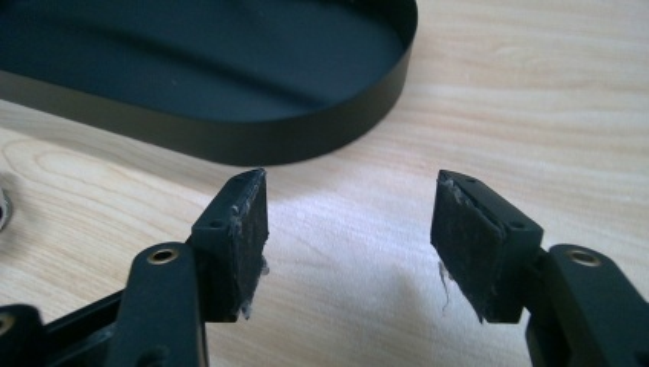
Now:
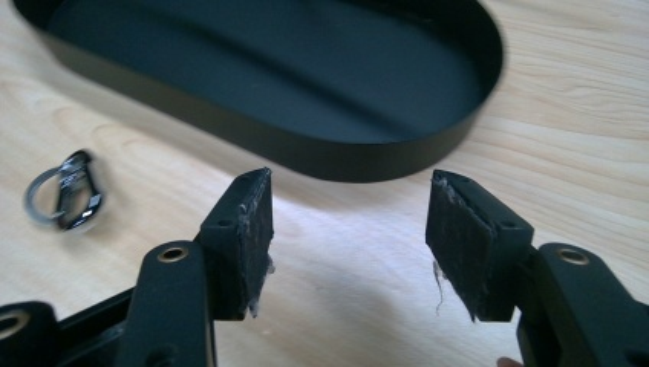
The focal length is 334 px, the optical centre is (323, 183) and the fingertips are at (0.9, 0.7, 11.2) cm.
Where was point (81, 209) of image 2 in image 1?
out of view
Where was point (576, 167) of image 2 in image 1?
[505, 122]
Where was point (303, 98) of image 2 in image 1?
[226, 89]
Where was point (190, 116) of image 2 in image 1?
[102, 120]
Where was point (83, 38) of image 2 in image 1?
out of view
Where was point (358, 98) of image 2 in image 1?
[283, 81]
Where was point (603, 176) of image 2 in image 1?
[533, 128]
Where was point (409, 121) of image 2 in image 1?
[335, 98]
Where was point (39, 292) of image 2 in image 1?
out of view
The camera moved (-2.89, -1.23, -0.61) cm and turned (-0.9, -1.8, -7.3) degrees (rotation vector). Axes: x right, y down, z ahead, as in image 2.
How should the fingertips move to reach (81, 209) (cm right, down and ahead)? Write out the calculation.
In image 1: out of view, so can't triangulate
Estimated depth ≈ 14.7 cm
Right of the camera ≈ -10.8 cm
Down from the camera ≈ 1.2 cm
From the fingertips = (right, down, depth) - fingertips = (-10.8, 1.2, 14.7) - (0.9, 0.7, 11.2) = (-11.7, 0.5, 3.5) cm
Would closing now pinch that exact spot? no
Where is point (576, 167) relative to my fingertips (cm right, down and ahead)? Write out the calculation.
In image 1: (505, 122)
Lens distortion: small
With the camera's turn undone = (505, 122) rotated by (0.9, 1.8, 7.3) degrees = (526, 140)
Shift in x = 526 - 576 = -50 px
Pixels from centre = 526 - 323 = 203 px
Depth = (focal length · move right - pixels from centre · move ahead) / shift = (334 · (-2.89) - 203 · (-0.61)) / (-50) = (-965.26 - (-123.83)) / (-50) = -841.43 / (-50) = 16.8 cm
Right of the camera = (x - centre x) · depth / focal length = (576 - 323) · 16.8 / 334 = 12.7 cm
Down from the camera = (y - centre y) · depth / focal length = (167 - 183) · 16.8 / 334 = -0.8 cm
From the fingertips = (right, down, depth) - fingertips = (12.7, -0.8, 16.8) - (0.9, 0.7, 11.2) = (11.8, -1.5, 5.6) cm
Would closing now pinch that exact spot? no
